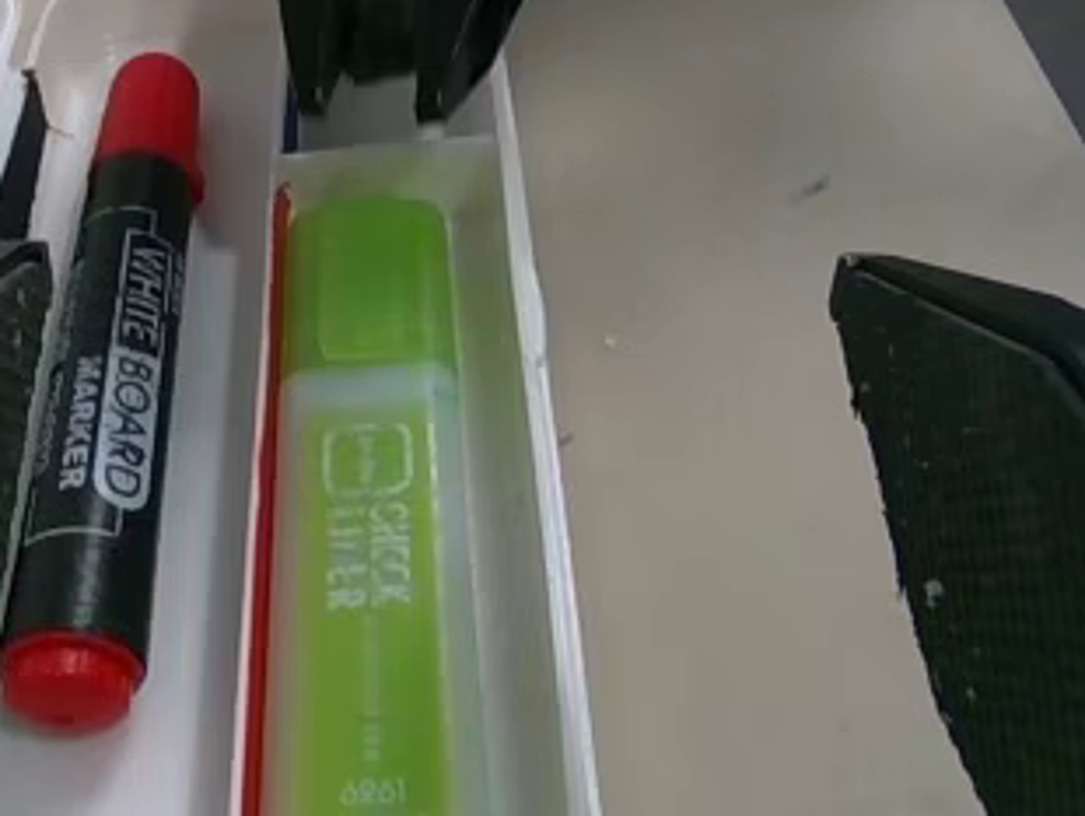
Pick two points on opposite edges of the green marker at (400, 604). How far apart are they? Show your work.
Physical span ≈ 2.6 cm
Edges: (274, 604), (470, 604)
Span in pixels = 470 - 274 = 196 px
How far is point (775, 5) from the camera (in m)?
0.265
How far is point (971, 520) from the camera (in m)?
0.083
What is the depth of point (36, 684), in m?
0.175
